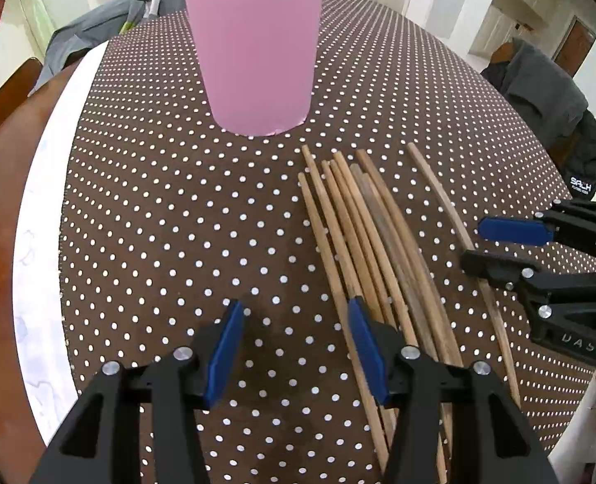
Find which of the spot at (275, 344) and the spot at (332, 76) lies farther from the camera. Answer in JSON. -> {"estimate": "spot at (332, 76)"}
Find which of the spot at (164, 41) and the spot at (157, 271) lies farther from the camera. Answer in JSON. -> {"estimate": "spot at (164, 41)"}
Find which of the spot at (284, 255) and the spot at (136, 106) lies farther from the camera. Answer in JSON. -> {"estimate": "spot at (136, 106)"}
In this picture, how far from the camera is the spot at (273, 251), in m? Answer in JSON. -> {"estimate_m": 0.146}
